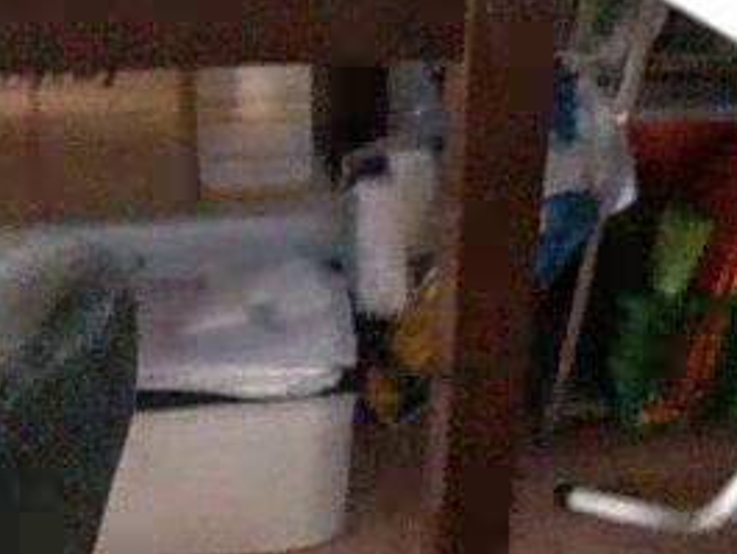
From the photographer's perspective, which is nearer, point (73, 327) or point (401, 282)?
point (73, 327)

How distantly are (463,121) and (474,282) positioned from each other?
0.123 metres

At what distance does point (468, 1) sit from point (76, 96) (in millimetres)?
560

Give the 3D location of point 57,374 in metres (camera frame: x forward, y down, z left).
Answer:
(0.082, 0.007, 0.022)

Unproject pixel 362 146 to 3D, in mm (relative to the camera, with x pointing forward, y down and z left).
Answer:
(1284, -149, 6)

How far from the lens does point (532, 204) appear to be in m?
0.773

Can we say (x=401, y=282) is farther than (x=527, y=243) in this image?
Yes

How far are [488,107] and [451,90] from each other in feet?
0.115

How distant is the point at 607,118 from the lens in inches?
42.11

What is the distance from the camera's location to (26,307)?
0.282ft

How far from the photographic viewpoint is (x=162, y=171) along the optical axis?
1187 millimetres

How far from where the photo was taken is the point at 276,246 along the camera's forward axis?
1188mm

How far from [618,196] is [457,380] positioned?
27.1 centimetres

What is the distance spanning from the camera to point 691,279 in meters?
1.188

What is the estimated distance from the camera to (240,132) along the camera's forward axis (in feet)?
3.935

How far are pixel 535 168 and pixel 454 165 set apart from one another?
2.14 inches

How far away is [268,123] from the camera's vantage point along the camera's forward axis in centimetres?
119.8

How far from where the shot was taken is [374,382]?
1.262 m

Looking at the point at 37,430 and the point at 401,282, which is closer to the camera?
the point at 37,430

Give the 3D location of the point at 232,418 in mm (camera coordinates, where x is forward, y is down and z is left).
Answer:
(1057, 130, 125)

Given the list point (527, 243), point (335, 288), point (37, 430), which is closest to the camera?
point (37, 430)

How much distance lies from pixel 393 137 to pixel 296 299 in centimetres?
24.7

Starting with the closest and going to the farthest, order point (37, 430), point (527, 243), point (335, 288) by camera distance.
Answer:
point (37, 430)
point (527, 243)
point (335, 288)
